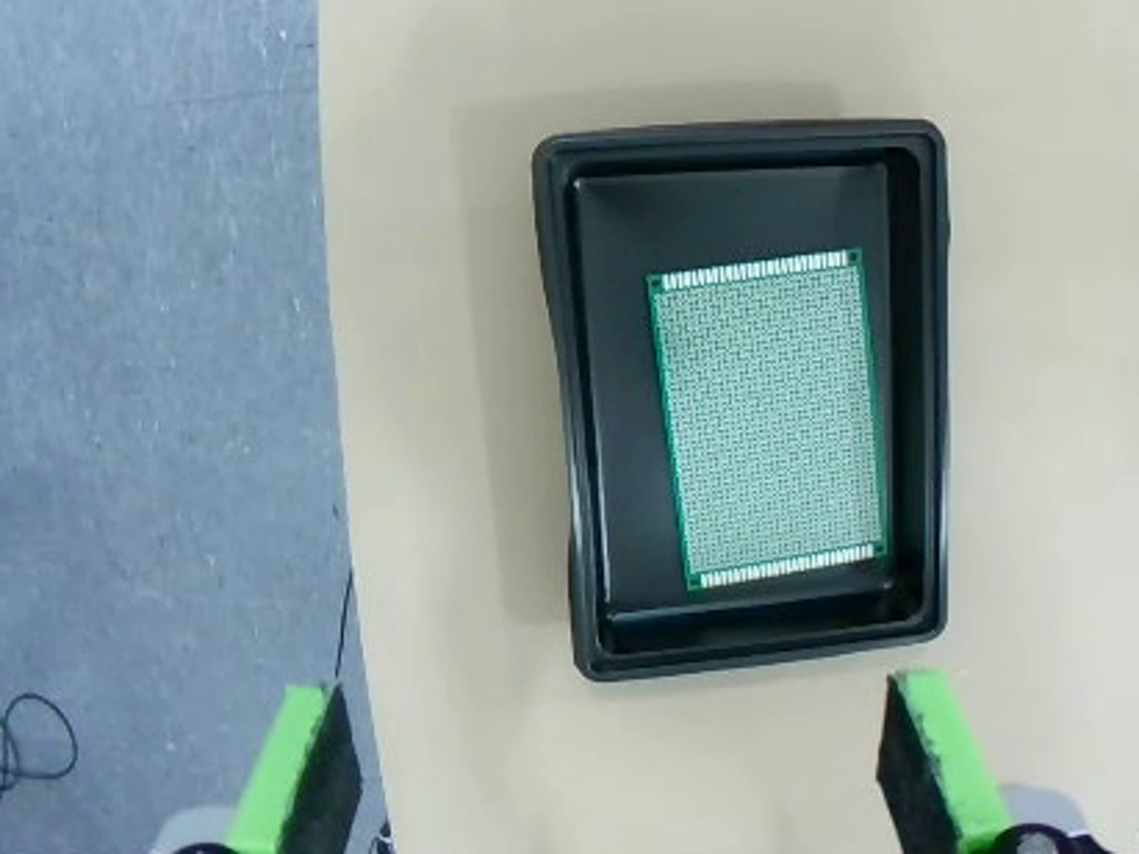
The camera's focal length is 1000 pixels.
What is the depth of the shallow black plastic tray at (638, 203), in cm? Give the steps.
Physical size ≈ 18.8 cm
Opposite edges: (735, 126), (781, 659)
Apparent size = √((781 - 735)² + (659 - 126)²) = 535 px
Depth = focal length × physical size / apparent size = 1000 × 18.8 / 535 = 35.1 cm
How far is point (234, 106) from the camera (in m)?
1.134
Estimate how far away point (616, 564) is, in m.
0.366
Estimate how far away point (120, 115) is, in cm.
111.9
